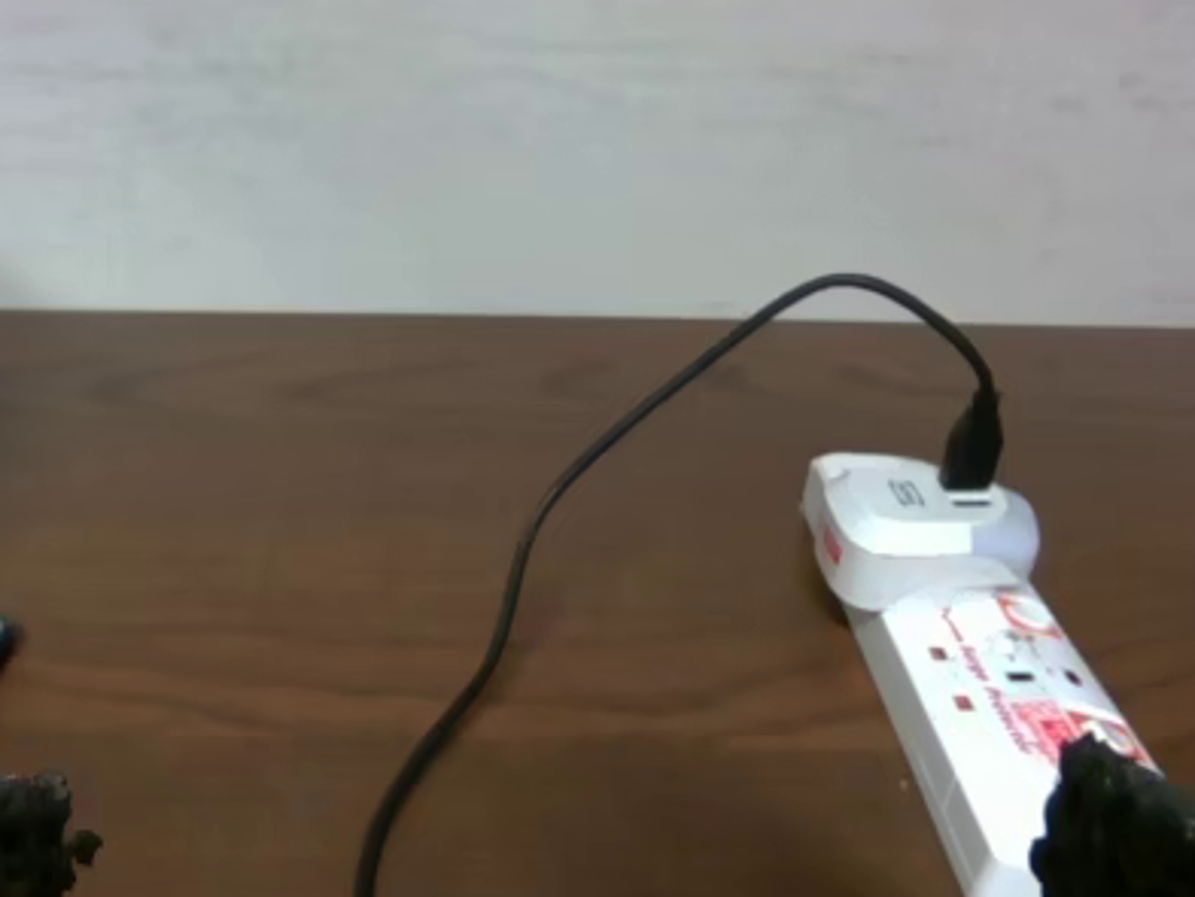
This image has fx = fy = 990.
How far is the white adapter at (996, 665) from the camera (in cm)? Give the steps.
Actual span: about 6.7 cm
Edges: (887, 713), (1066, 635)
Span in pixels = sqrt((1066 - 887)^2 + (713 - 635)^2) = 195 px
Depth = focal length * actual span / span in pixels = 990 * 6.7 / 195 = 34.0 cm
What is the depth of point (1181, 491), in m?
0.446
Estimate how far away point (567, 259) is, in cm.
58.5
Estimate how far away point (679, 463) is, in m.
0.464
